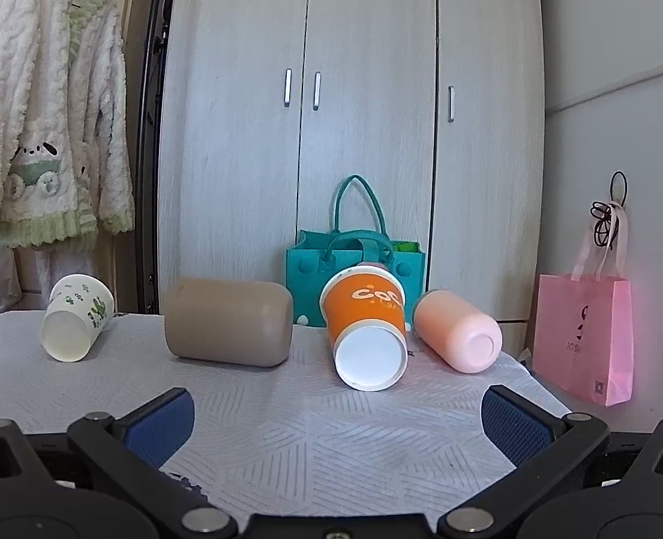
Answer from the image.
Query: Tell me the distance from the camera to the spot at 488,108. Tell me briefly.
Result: Around 110.7 centimetres.
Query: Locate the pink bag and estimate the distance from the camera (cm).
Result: 586,337, 84.2 centimetres
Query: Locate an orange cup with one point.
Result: 367,331
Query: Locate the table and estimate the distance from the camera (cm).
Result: 307,448, 26.2 centimetres
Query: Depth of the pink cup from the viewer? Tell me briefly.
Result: Close to 38.7 centimetres.
